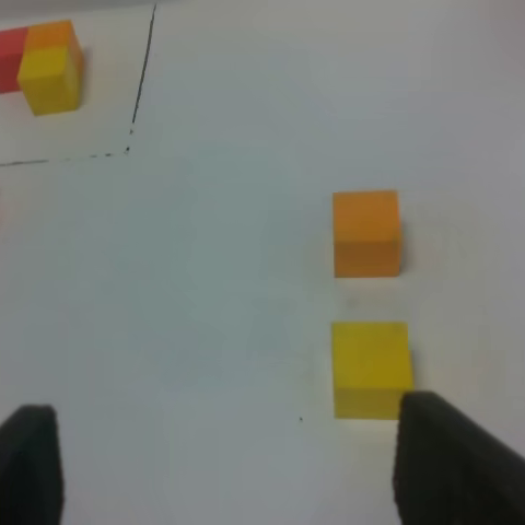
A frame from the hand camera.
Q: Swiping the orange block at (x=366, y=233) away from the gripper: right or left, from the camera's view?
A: Right.
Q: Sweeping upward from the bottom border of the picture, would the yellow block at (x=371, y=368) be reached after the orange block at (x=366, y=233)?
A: No.
